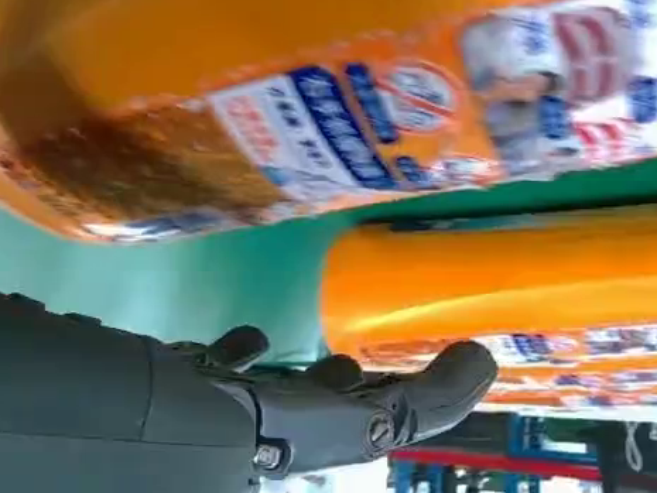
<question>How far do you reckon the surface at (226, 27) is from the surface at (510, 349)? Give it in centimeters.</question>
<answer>22.5 cm.</answer>
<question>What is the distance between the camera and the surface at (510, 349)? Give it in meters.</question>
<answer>0.288 m.</answer>
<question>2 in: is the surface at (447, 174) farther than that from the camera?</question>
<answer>Yes.</answer>
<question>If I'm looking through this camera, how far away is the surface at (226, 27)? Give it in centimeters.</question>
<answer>10.8 cm.</answer>
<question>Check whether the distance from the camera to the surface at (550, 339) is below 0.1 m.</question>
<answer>No.</answer>
